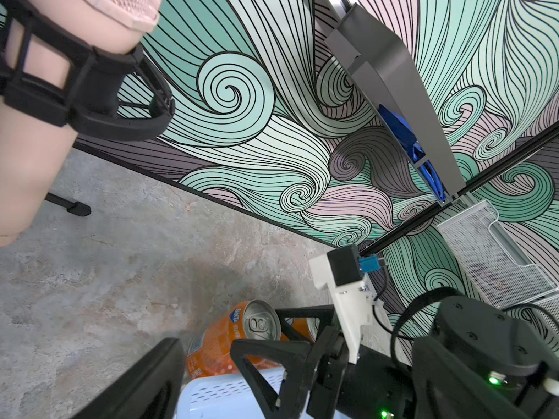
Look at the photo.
What is the distance between the camera and pixel (501,39)? Round it. Tell me briefly.
Looks like 0.43 metres.

Okay, how far behind pixel (259,333) does pixel (213,29) sit? Round it. Tell me briefly.
0.08 metres farther.

Along the viewing direction, how far away is pixel (416,204)? Round it. Tell me briefly.
Looks like 0.80 metres.

What depth would a depth sensor at the camera report for pixel (523,263)? Round it. Tell me briefly.
The camera is 0.57 metres from pixel (523,263).

How far away does pixel (359,351) sit from the point where this was shot? Round it. Tell me briefly.
About 0.22 metres.

Guess how far pixel (189,224) is from the lens. Round it. Tell me briefly.
0.43 metres, roughly.

